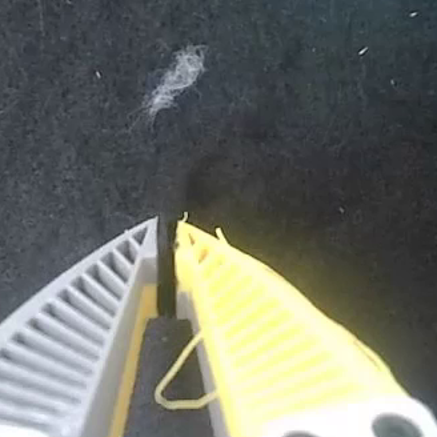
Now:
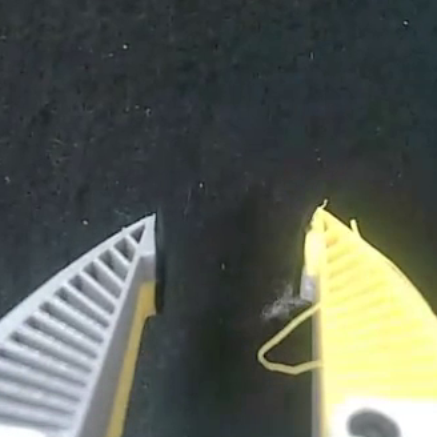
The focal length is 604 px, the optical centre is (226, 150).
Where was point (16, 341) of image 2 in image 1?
on the gripper
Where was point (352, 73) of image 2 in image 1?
out of view
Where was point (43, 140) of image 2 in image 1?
out of view
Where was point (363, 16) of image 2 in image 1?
out of view
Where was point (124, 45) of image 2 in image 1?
out of view
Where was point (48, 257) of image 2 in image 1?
out of view
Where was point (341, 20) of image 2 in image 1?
out of view
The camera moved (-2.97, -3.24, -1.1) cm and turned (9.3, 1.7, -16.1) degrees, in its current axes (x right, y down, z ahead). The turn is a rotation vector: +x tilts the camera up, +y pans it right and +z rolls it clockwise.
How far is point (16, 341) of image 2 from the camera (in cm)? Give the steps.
In image 1: it moves with the camera, so can't triangulate
Depth ≈ 9.3 cm
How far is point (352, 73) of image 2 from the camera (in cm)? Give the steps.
In image 1: out of view, so can't triangulate
Depth ≈ 16.6 cm
